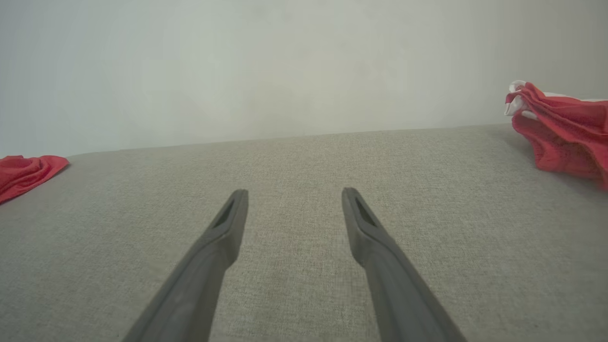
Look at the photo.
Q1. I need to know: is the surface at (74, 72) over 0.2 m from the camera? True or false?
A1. True

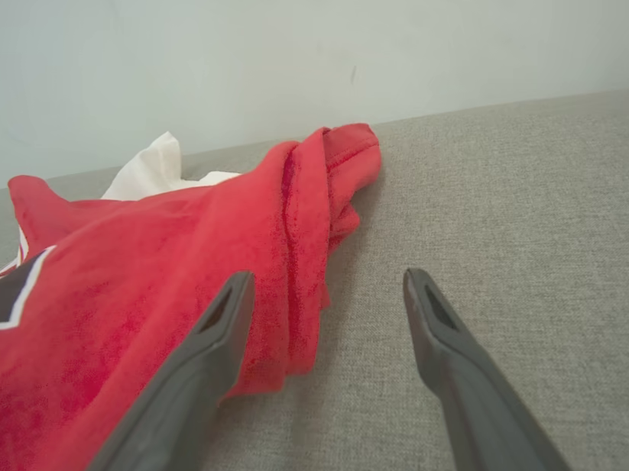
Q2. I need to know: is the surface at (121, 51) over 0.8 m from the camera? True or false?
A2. False

